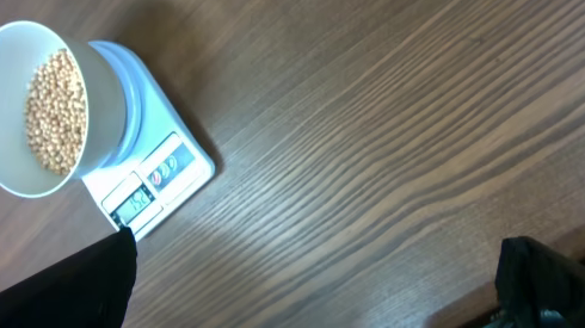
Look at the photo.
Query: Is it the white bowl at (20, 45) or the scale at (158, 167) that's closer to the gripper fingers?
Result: the scale
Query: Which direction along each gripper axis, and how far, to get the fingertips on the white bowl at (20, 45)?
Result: 31.1 cm to the left, then 2.9 cm down, then 31.0 cm forward
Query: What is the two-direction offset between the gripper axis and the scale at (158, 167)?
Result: 17.9 cm to the left, then 15.5 cm down
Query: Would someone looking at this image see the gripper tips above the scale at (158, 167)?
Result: no
